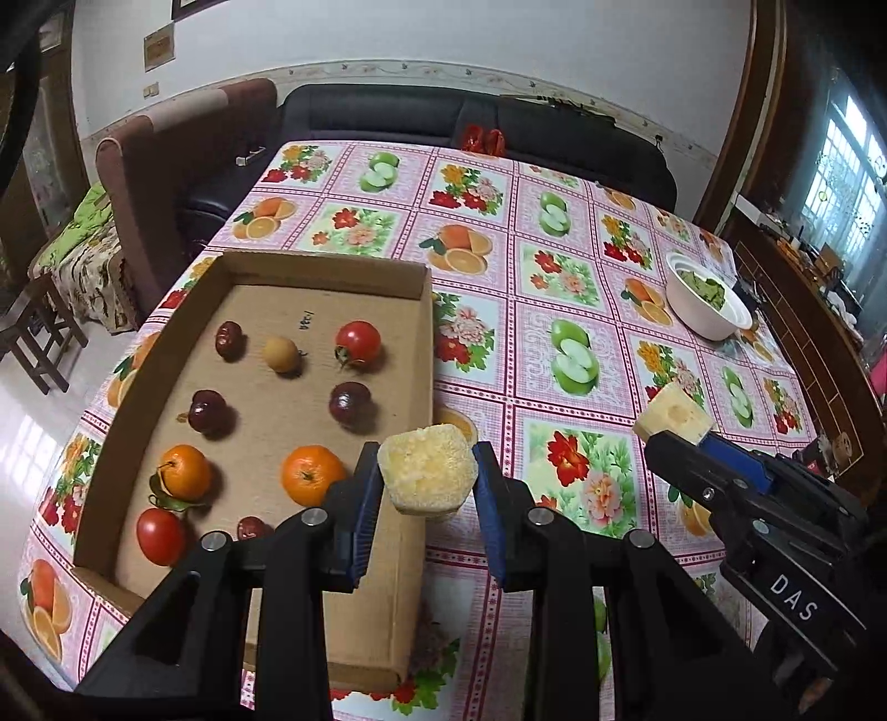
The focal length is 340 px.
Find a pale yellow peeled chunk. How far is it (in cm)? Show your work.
Position in the image: (429, 466)
Opposite edges: (385, 482), (475, 460)
Span in pixels = sqrt((475 - 385)^2 + (482 - 460)^2) = 93 px
Physical span: about 2.9 cm
Distance = focal length * physical span / span in pixels = 340 * 2.9 / 93 = 10.6 cm
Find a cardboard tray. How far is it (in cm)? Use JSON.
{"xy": [297, 296], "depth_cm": 29.4}
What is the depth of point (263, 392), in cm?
22.5
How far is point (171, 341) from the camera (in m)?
0.216
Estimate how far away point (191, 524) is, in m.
0.157
